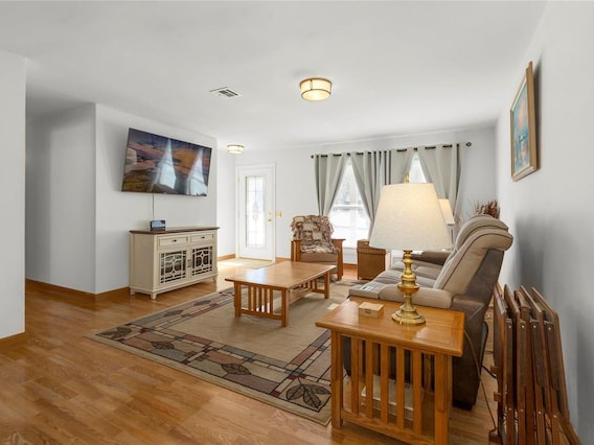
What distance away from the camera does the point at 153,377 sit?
2.07m

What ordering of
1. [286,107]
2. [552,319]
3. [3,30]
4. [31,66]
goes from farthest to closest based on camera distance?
[286,107] > [31,66] > [3,30] > [552,319]

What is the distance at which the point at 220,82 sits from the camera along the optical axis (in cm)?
301

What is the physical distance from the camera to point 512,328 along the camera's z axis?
127cm

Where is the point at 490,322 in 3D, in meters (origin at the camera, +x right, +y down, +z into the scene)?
(1.98, 1.02, 3.10)

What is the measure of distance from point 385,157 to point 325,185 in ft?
3.92

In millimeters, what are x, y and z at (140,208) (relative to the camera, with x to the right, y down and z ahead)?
(-2153, -197, 4273)

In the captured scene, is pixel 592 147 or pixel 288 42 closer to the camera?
pixel 592 147

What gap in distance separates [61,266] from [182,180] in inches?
75.9

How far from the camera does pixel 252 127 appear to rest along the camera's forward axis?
4.75m

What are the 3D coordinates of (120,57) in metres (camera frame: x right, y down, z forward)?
(-1.46, -1.37, 2.58)

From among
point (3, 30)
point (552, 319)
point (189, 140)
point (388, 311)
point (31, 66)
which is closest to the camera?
point (552, 319)

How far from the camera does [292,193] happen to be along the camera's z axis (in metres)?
6.29

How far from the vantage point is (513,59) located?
253 cm

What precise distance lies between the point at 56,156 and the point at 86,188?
811 mm

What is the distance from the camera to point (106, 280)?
3.85 metres

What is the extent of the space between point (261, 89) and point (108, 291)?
3.08 metres

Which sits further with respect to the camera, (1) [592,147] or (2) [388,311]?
(2) [388,311]

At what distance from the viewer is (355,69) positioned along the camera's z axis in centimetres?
273

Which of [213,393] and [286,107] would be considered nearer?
[213,393]

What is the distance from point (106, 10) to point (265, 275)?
2.51 metres

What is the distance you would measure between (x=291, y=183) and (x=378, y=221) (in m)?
4.91

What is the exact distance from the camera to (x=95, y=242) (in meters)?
3.73
